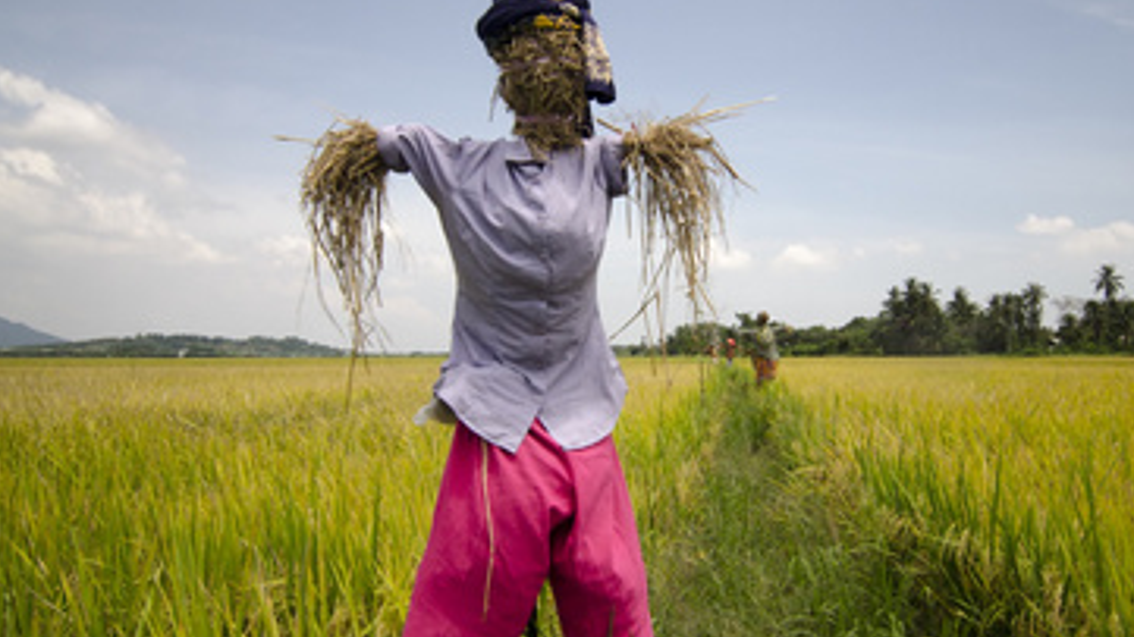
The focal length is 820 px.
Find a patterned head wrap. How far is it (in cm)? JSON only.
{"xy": [548, 14], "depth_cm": 178.7}
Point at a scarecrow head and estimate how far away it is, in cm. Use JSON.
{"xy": [548, 54], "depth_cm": 181.2}
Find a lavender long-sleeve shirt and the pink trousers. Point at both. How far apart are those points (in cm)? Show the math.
Lavender long-sleeve shirt: pixel (523, 280), depth ~ 173.4 cm
Pink trousers: pixel (513, 569), depth ~ 162.5 cm
Gap across the image ~ 58.4 cm
Depth gap = 173.4 - 162.5 = 10.9 cm
Distance = sqrt(gap across the image**2 + depth gap**2) = sqrt(58.4**2 + 10.9**2) = 59.4 cm
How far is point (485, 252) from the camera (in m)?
1.74
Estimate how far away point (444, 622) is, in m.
1.61
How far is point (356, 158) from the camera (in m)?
1.86
